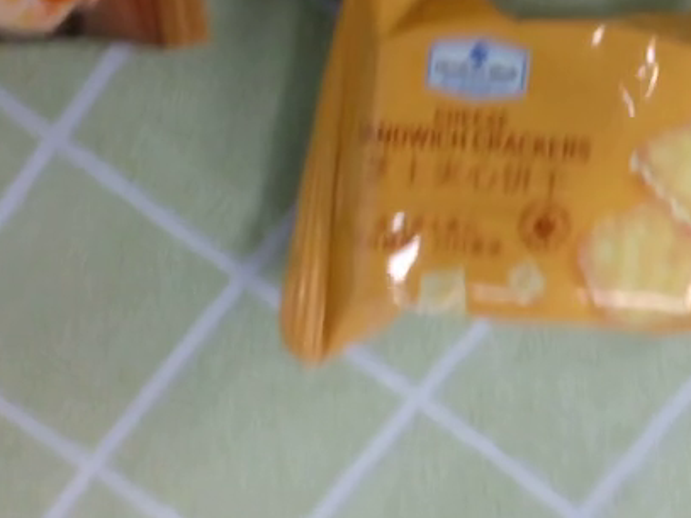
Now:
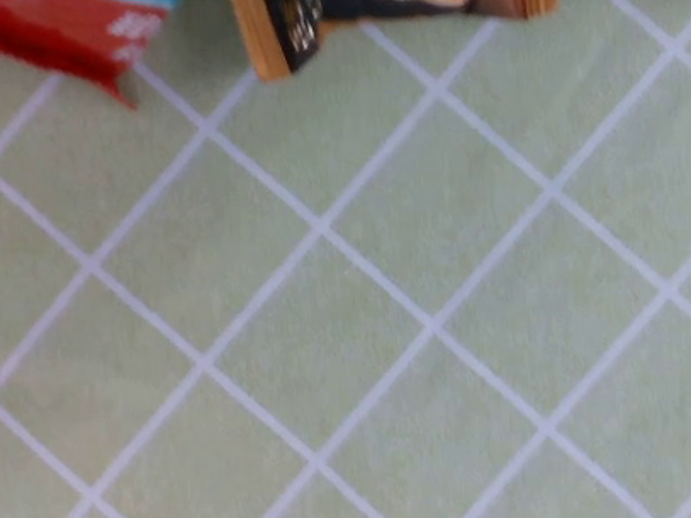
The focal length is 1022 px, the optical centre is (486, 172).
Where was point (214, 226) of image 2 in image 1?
out of view
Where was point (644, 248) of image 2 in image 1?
[379, 347]
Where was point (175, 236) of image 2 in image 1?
out of view
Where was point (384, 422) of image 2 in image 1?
out of view
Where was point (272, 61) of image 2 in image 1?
out of view
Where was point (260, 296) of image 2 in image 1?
out of view
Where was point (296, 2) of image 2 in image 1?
out of view
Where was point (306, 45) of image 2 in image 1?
out of view
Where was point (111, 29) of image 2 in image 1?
out of view
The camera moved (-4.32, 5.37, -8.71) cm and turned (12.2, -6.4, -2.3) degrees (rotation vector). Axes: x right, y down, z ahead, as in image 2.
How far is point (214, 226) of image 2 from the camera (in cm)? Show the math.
In image 1: out of view, so can't triangulate
Depth by eye ≈ 28.0 cm
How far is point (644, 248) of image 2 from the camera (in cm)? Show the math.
In image 1: (379, 347)
Lens distortion: small
With the camera's turn undone = (379, 347) rotated by (-12.2, 6.4, 2.3) degrees = (479, 579)
Disparity in y = 579 - 248 = 331 px
Pixels from centre = 579 - 172 = 407 px
Depth = (focal length * move down - pixels from centre * move ahead) / disparity = (1022 * 5.37 - 407 * (-8.71)) / 331 = (5488.14 - (-3544.97)) / 331 = 9033.11 / 331 = 27.3 cm
